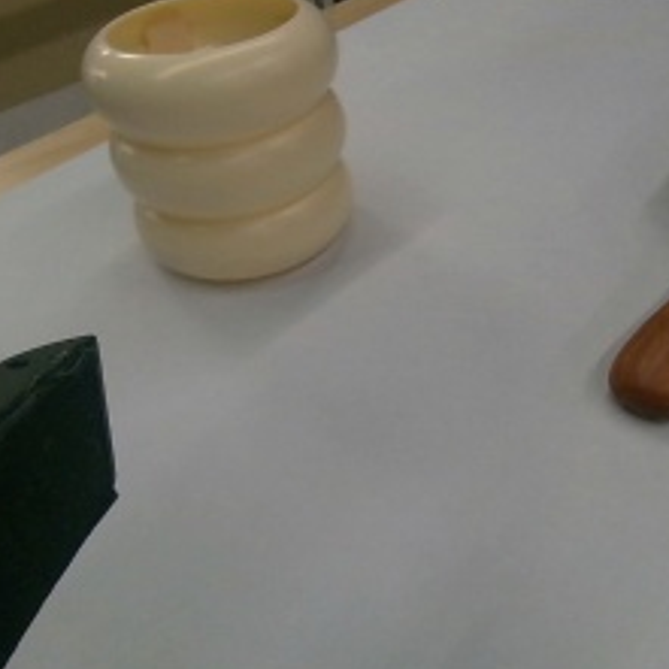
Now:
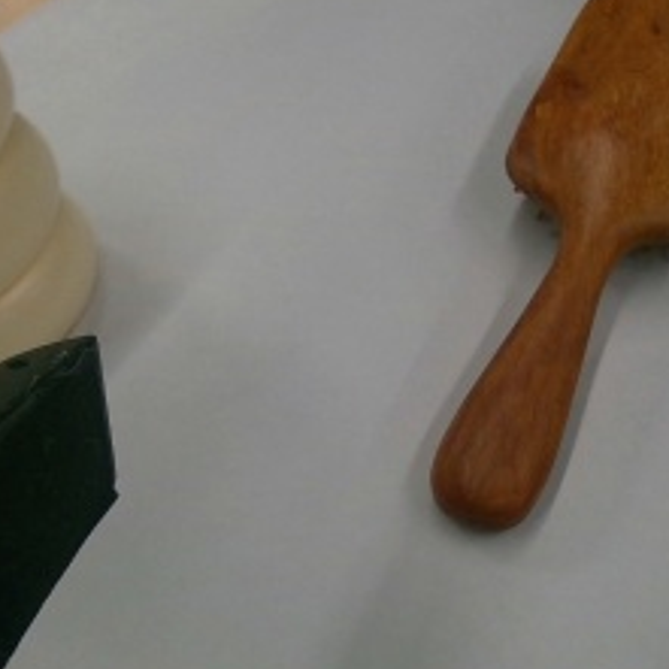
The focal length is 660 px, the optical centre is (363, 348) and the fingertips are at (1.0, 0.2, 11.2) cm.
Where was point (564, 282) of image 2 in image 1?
out of view
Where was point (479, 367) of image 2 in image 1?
[660, 305]
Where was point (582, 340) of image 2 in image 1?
out of view
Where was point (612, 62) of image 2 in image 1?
out of view
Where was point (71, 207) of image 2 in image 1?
[343, 166]
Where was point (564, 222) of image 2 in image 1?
out of view
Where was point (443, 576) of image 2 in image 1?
[609, 446]
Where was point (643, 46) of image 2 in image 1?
out of view
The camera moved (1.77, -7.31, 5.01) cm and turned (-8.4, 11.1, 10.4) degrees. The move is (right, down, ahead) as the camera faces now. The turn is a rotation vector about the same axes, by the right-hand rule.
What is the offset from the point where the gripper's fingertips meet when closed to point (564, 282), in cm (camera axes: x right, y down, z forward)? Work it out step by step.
Match in image 1: out of view, so can't triangulate
Depth by eye: about 20.2 cm
Right of the camera = (x - centre x) * depth / focal length = (564 - 363) * 20.2 / 660 = 6.2 cm
Down from the camera = (y - centre y) * depth / focal length = (282 - 348) * 20.2 / 660 = -2.0 cm
From the fingertips = (right, down, depth) - fingertips = (6.2, -2.0, 20.2) - (1.0, 0.2, 11.2) = (5.2, -2.2, 9.0) cm
Would closing now pinch that exact spot? no
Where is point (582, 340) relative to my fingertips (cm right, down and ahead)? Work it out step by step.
Match in image 1: out of view, so can't triangulate
Depth by eye: about 19.5 cm
Right of the camera = (x - centre x) * depth / focal length = (582 - 363) * 19.5 / 660 = 6.5 cm
Down from the camera = (y - centre y) * depth / focal length = (340 - 348) * 19.5 / 660 = -0.2 cm
From the fingertips = (right, down, depth) - fingertips = (6.5, -0.2, 19.5) - (1.0, 0.2, 11.2) = (5.5, -0.4, 8.3) cm
Would closing now pinch that exact spot? no
